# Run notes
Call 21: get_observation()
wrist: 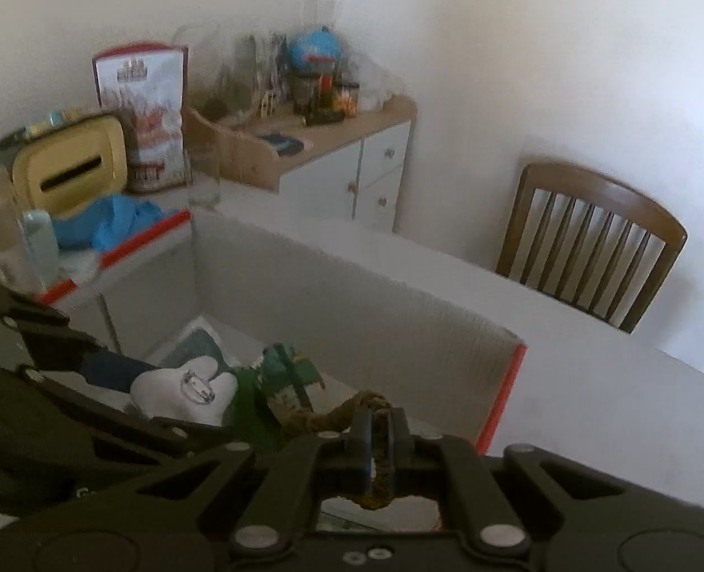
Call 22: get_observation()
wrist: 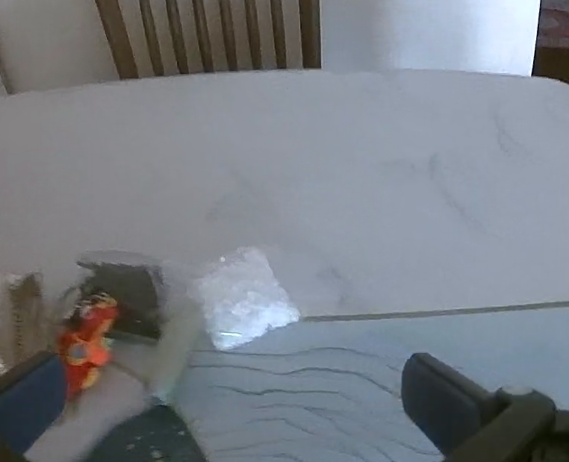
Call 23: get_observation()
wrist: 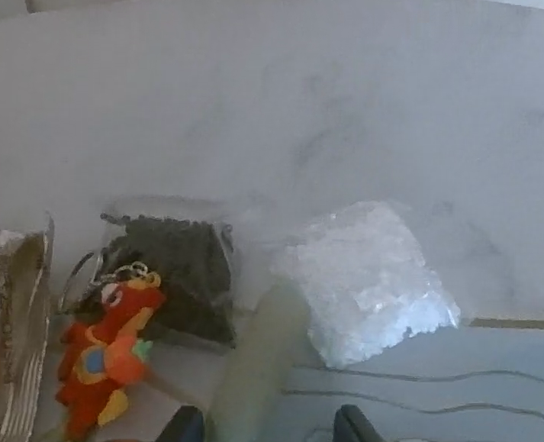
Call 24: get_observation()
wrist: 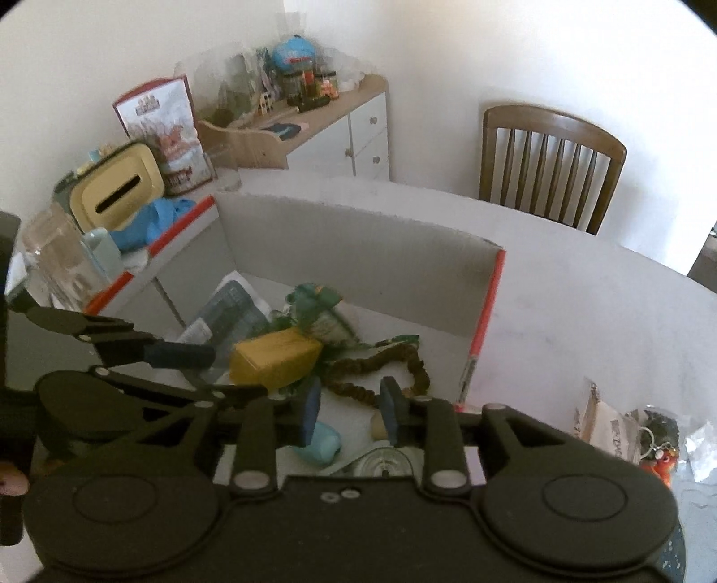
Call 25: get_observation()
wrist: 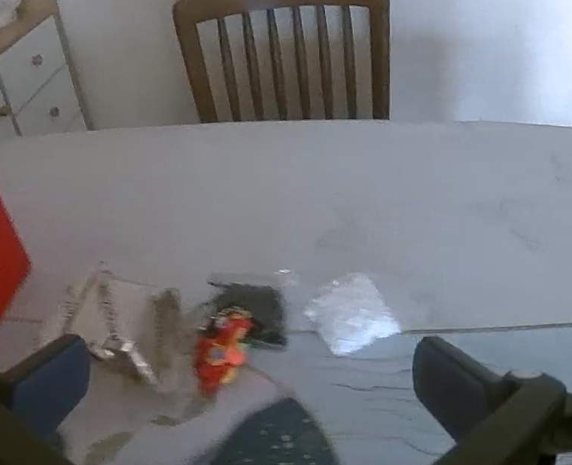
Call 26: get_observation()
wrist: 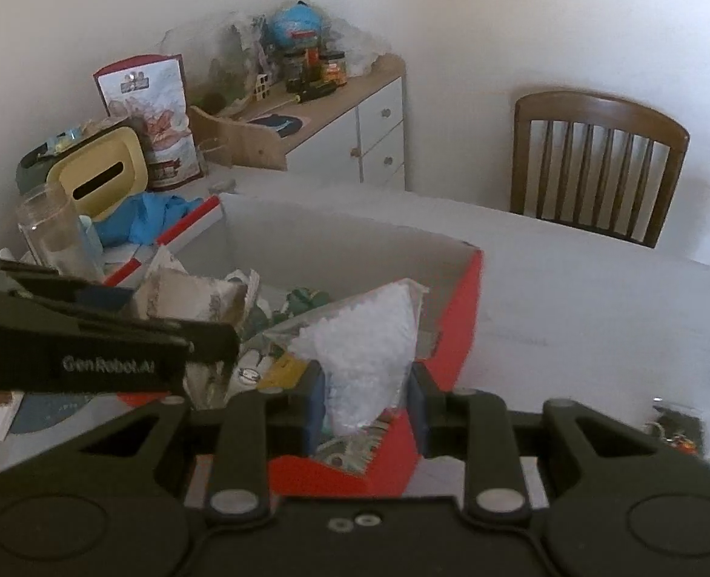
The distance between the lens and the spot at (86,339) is 120 mm.
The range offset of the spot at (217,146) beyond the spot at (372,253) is 271 mm.
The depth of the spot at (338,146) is 904 mm.
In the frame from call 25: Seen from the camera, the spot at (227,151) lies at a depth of 578 mm.
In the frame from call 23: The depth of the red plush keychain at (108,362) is 167 mm.
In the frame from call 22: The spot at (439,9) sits 1131 mm from the camera.
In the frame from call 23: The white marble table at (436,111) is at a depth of 281 mm.
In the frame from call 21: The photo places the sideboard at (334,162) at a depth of 766 mm.
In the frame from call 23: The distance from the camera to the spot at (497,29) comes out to 346 mm.
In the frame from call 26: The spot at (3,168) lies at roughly 578 mm from the camera.
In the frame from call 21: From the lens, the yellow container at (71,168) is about 448 mm away.
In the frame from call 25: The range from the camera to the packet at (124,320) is 347 mm.
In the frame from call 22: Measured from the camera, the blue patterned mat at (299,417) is 260 mm away.
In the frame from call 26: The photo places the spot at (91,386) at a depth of 124 mm.
